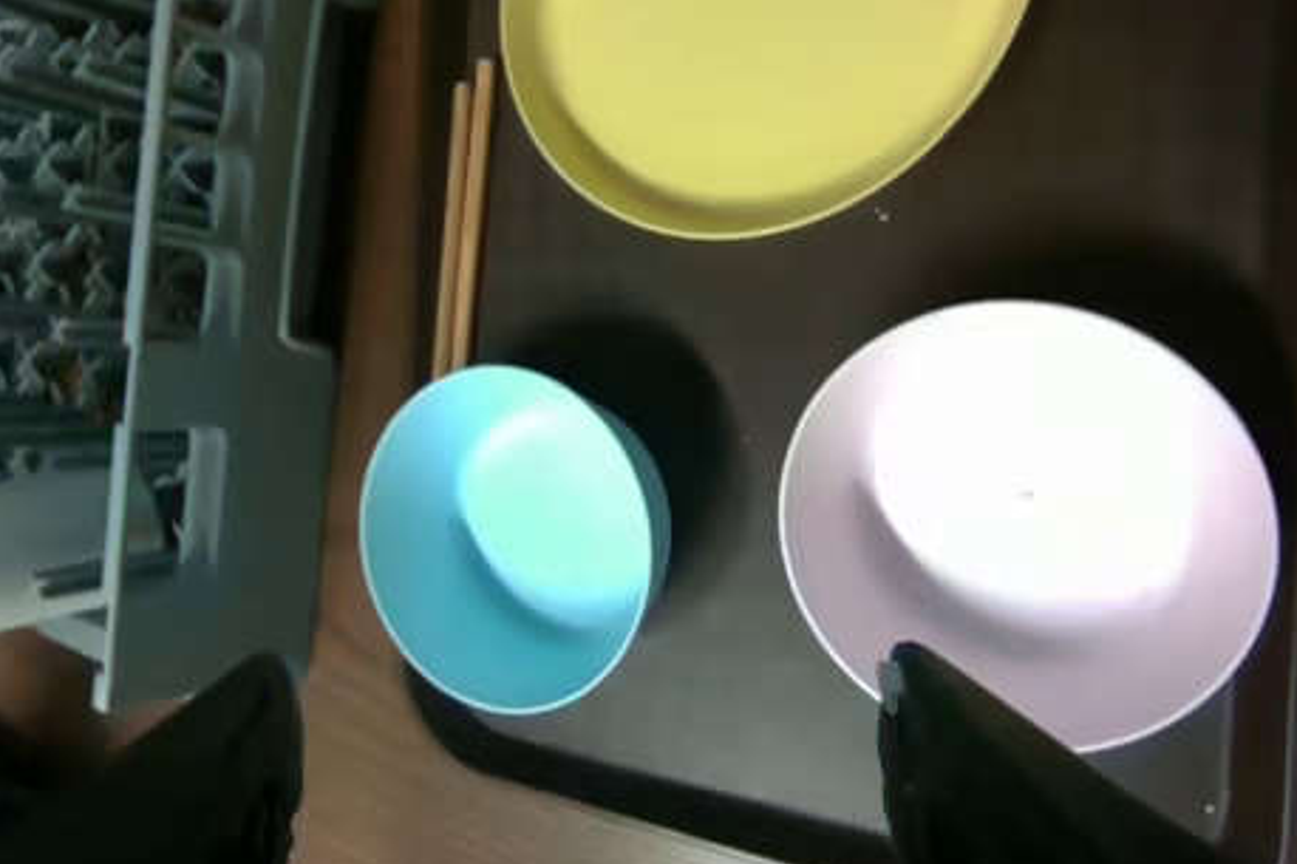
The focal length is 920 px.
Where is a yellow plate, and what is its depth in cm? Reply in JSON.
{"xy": [760, 26], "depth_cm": 31.8}
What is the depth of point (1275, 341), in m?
0.250
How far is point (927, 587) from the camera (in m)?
0.288
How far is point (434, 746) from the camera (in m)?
0.387
